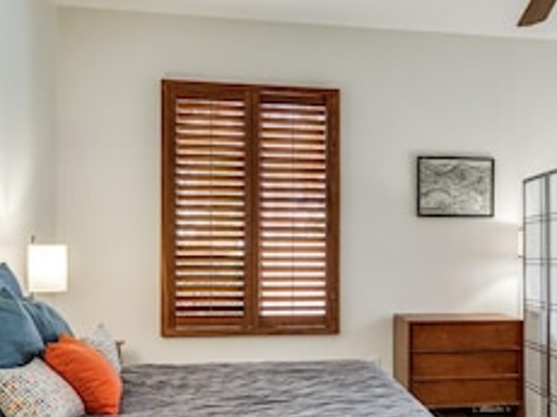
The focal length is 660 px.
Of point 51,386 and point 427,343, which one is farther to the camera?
point 427,343

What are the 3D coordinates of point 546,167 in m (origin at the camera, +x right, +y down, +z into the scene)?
(2.15, -0.32, 5.02)

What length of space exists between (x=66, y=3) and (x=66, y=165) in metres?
1.10

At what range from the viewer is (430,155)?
502 centimetres

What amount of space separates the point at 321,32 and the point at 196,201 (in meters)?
1.56

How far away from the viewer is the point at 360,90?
5.04 metres

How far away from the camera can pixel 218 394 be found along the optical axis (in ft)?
8.77

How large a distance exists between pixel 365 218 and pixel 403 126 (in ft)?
2.52

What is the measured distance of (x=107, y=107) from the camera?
4972mm

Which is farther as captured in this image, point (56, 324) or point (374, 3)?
point (374, 3)

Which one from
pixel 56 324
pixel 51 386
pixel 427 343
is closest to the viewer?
pixel 51 386

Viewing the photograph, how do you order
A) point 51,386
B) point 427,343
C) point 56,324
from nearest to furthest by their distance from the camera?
point 51,386 < point 56,324 < point 427,343

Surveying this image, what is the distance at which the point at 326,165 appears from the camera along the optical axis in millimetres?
4953

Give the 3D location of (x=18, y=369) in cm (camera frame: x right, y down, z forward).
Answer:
(-79, 52, 221)

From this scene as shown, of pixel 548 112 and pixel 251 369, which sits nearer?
pixel 251 369

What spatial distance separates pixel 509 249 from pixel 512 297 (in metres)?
0.38

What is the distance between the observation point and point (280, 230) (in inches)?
193

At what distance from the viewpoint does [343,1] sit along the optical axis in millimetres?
4572

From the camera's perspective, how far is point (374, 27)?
5.06m

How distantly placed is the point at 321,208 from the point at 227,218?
68 centimetres

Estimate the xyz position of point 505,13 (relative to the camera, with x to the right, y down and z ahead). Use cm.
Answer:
(162, -137, 458)

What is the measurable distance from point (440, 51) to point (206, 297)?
2.57 meters

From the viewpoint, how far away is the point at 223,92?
16.2 ft
